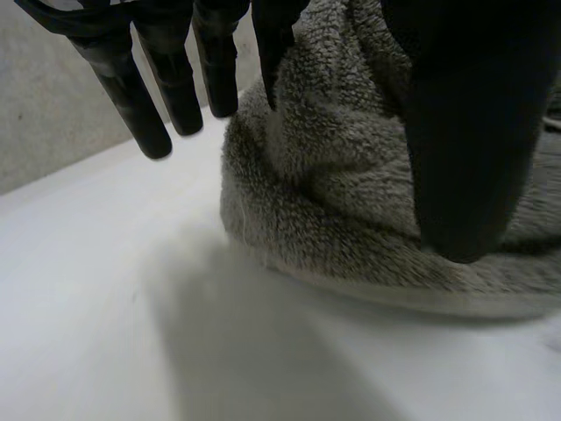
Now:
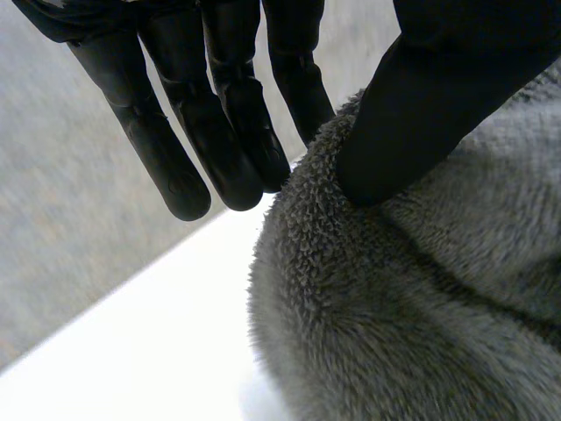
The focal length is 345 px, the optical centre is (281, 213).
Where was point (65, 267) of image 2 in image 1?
out of view
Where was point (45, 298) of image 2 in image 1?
out of view
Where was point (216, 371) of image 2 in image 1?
[53, 245]
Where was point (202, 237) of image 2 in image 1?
[108, 153]
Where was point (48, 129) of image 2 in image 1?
out of view
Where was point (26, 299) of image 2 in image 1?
out of view
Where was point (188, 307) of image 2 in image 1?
[60, 202]
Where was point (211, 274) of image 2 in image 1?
[97, 178]
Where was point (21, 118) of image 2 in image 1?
out of view
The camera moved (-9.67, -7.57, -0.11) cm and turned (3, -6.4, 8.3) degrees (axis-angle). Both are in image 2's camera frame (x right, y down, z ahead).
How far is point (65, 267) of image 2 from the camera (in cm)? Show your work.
In image 1: out of view, so can't triangulate
Depth ≈ 57.9 cm
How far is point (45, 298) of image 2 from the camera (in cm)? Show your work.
In image 1: out of view, so can't triangulate
Depth ≈ 57.4 cm
